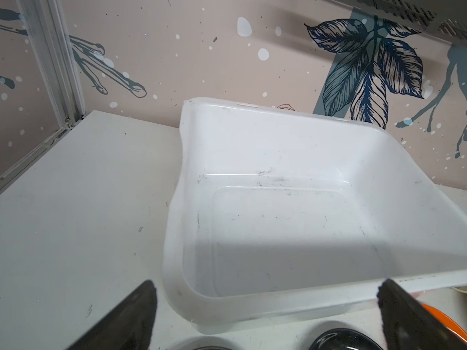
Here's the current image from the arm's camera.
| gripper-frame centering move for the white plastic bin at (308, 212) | 91 mm to the right; 202 mm down |
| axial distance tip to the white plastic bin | 304 mm |
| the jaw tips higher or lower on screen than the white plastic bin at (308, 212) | lower |
